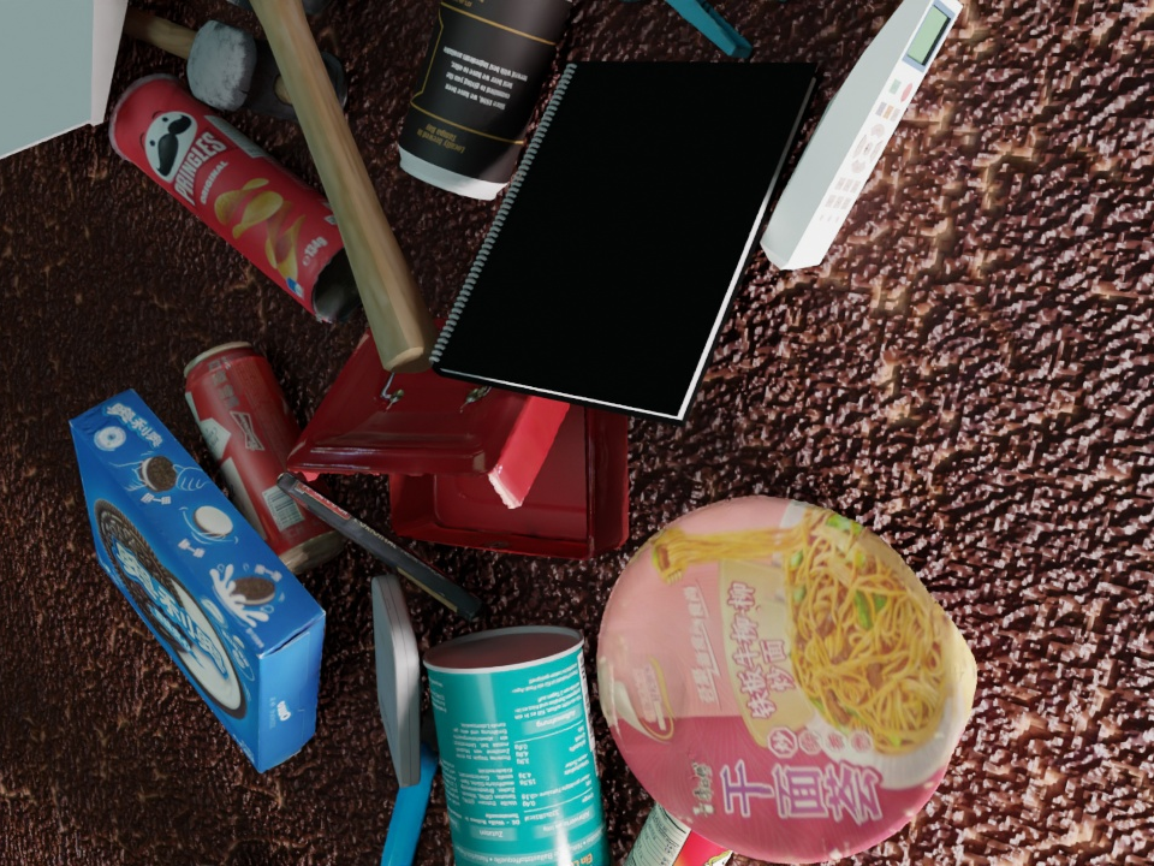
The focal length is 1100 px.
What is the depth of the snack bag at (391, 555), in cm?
71.6
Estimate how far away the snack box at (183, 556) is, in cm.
81.3
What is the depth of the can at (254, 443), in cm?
80.3
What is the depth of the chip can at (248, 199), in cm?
78.0
